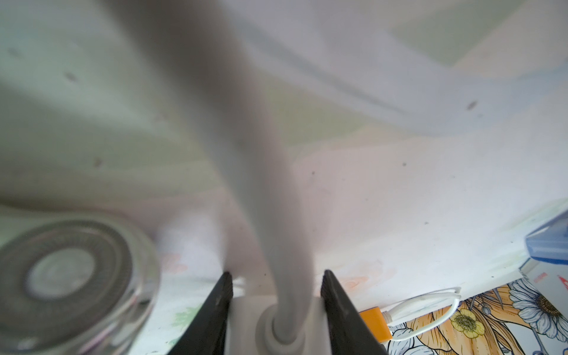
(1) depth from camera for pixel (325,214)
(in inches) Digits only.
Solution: 3.2
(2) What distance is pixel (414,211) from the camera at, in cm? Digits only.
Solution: 9.7
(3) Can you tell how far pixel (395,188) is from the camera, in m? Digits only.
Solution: 0.078
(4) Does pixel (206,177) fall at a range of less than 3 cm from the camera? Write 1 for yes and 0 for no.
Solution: 0
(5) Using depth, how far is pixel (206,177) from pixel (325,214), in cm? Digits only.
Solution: 4.9
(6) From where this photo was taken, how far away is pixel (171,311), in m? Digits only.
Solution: 0.110
